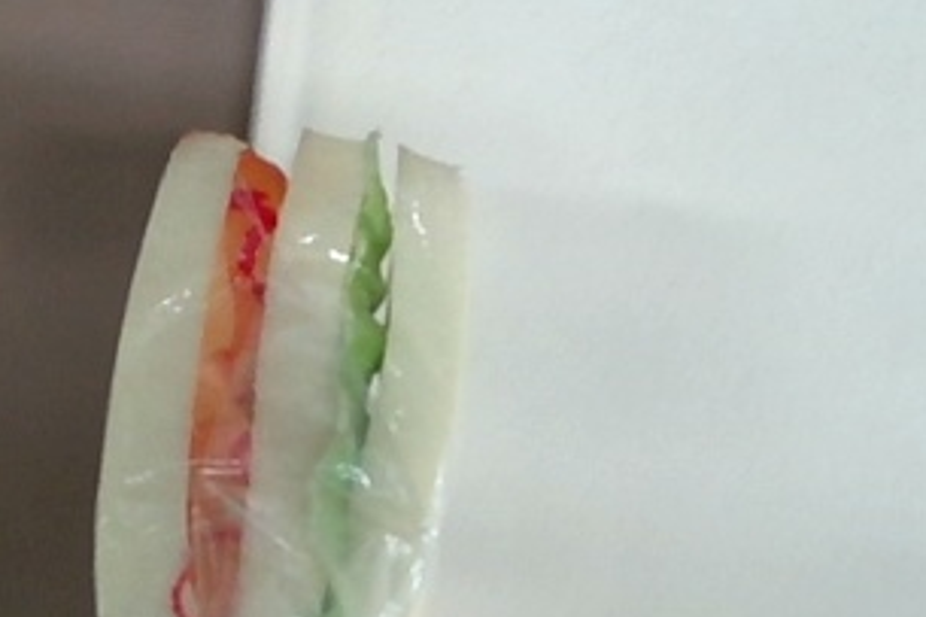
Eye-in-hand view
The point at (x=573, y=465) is 0 mm above the tabletop.
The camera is 286 mm above the tabletop.
